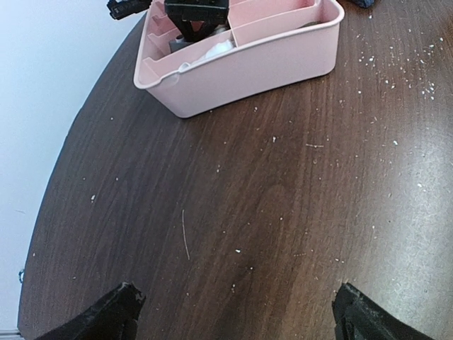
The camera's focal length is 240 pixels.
Input: Check: the pink tray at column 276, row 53 lies to the left of the end effector?
Output: No
Input: how far up or down should you move the gripper, in its own frame, to line up on the pink tray?
Output: Up by 11.1 centimeters
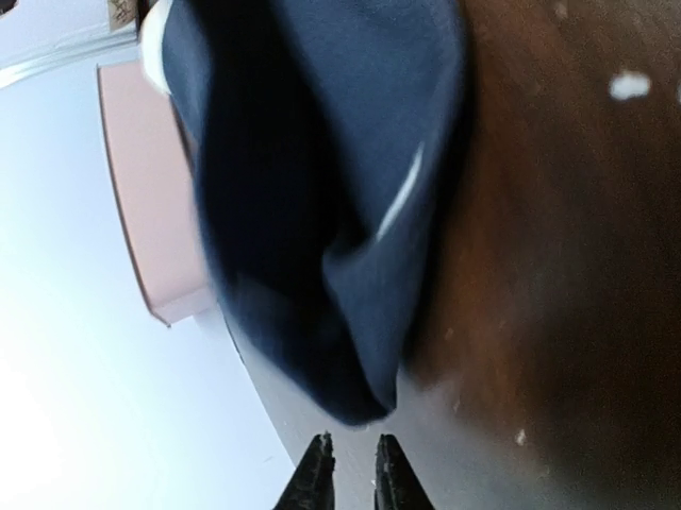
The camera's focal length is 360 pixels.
Input: how far up or down should you move the gripper, in its own frame, to line up on the cloth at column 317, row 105?
Output: Up by 8.9 centimeters
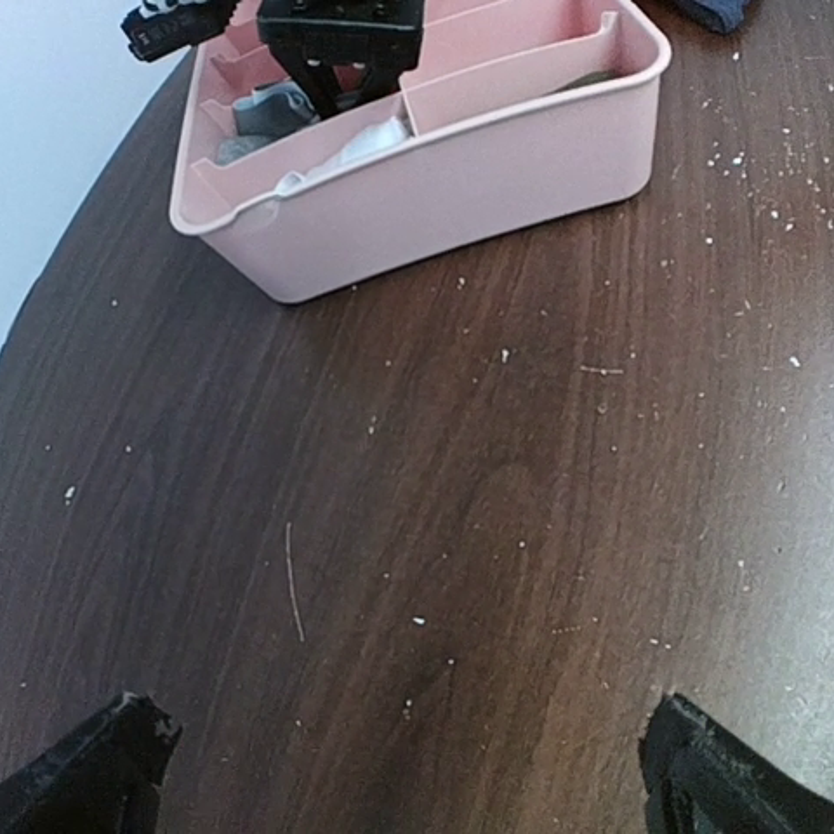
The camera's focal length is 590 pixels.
Input: how far up or down should you move the gripper, in its own frame, to line up on the pink tray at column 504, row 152?
Output: Up by 10.3 centimeters
